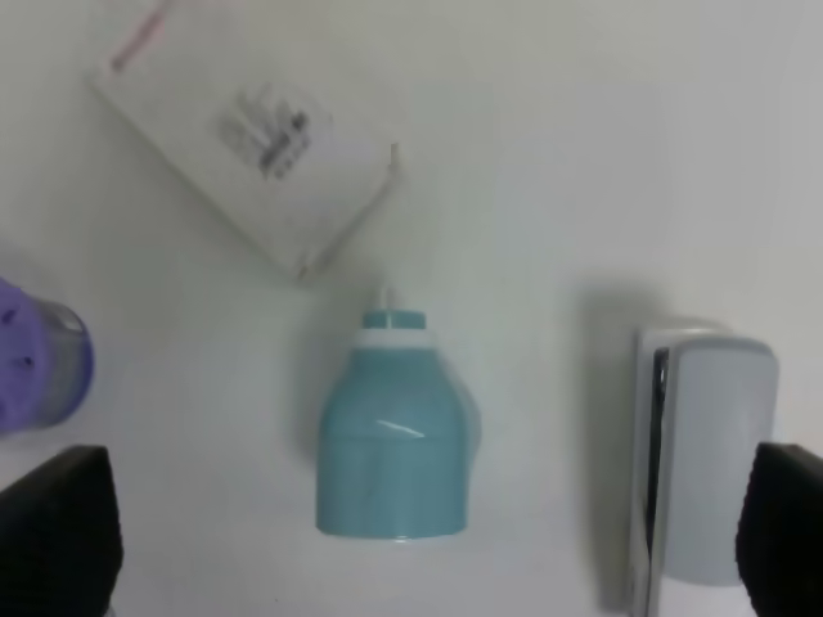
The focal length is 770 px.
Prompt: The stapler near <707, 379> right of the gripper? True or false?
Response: True

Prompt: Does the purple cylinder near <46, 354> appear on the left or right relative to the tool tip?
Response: Left, I think.

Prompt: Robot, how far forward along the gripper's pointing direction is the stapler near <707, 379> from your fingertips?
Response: About 138mm.

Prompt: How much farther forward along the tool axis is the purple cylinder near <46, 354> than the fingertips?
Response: Something like 204mm.

